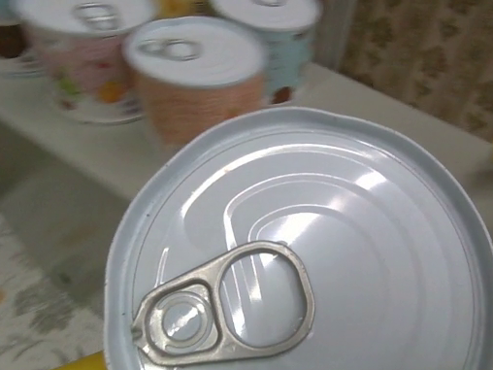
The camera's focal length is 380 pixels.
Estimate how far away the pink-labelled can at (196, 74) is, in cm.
21.0
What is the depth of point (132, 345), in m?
0.069
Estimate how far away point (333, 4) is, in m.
0.858
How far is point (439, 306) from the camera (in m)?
0.075
